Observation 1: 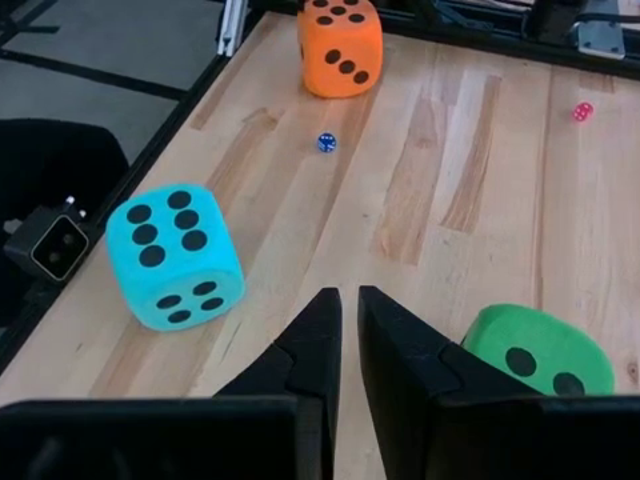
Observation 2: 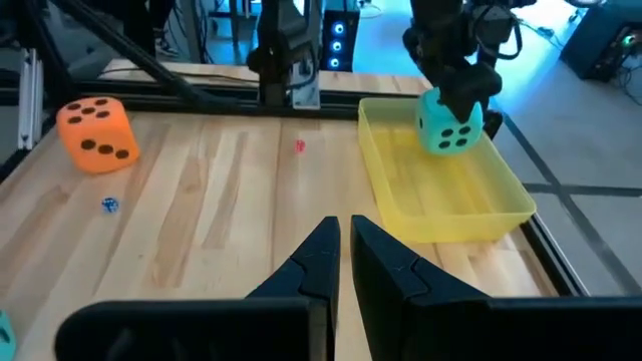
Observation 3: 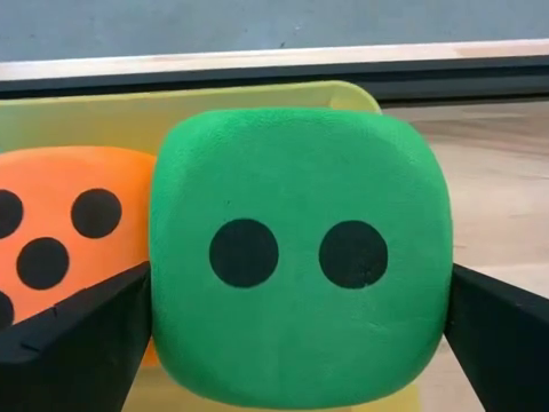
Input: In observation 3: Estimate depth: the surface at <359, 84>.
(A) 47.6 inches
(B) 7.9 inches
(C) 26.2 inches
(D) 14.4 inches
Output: (B) 7.9 inches
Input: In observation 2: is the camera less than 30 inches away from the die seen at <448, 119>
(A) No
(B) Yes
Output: (B) Yes
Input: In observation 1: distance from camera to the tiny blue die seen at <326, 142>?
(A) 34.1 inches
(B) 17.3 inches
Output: (B) 17.3 inches
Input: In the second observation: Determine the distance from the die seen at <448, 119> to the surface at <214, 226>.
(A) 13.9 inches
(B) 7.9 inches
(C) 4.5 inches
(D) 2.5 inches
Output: (A) 13.9 inches
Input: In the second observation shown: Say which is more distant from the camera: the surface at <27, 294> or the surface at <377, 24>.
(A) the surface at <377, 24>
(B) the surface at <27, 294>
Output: (A) the surface at <377, 24>
